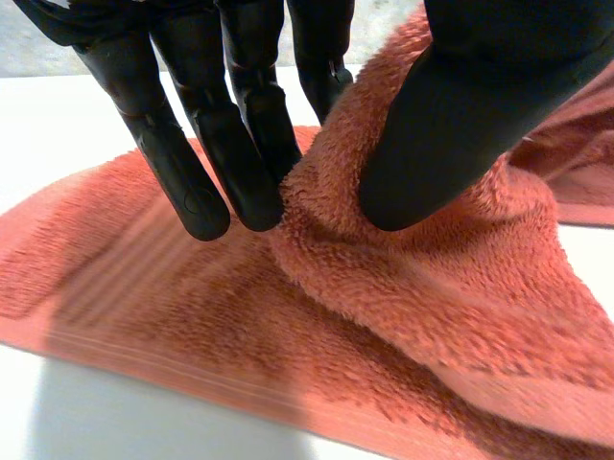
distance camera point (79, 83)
Along the camera's viewing axis, point (79, 83) is 47.9 cm out.
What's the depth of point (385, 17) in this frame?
Point (385, 17) has a depth from the camera of 71.9 cm.
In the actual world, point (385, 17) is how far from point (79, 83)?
The distance from point (385, 17) to point (79, 83) is 55.1 cm.
